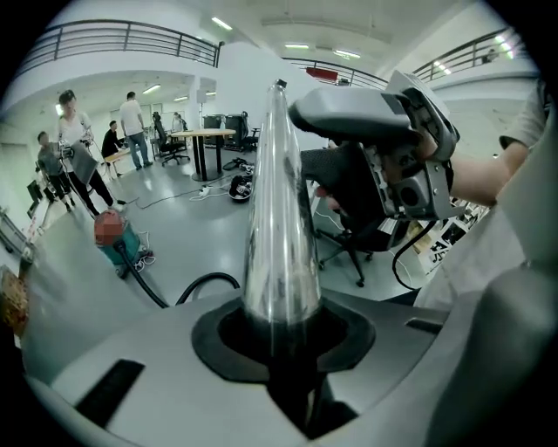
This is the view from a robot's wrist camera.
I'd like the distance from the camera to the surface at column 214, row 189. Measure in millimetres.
1800
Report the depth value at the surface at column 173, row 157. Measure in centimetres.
244
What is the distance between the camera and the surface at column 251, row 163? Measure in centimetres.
289
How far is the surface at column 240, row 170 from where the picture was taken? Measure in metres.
2.45
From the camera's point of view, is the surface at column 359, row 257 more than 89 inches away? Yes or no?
No.
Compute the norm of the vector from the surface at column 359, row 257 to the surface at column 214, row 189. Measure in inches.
82
